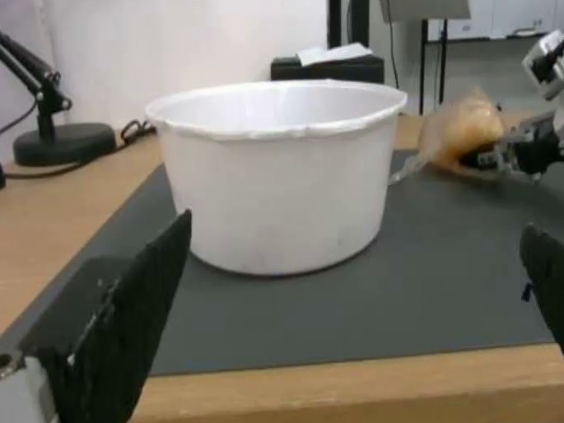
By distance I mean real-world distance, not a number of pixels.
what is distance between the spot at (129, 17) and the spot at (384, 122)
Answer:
66 cm.
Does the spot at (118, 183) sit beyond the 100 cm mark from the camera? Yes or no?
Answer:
No.
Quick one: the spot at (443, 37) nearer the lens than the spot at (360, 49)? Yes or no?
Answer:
No.
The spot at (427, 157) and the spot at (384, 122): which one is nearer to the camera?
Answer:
The spot at (384, 122).
